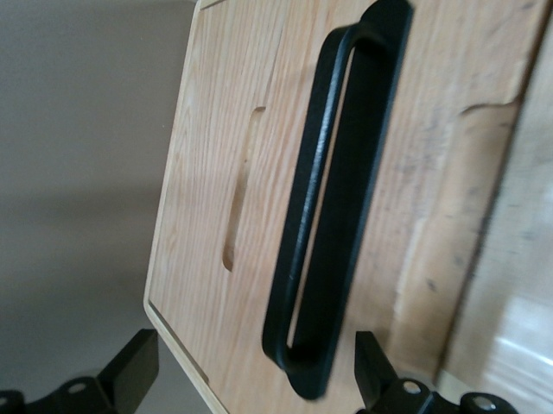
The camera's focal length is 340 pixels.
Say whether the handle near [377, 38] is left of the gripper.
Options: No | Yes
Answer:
No
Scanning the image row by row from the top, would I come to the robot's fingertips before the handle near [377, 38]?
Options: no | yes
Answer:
no
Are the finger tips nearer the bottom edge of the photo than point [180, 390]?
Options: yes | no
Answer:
no
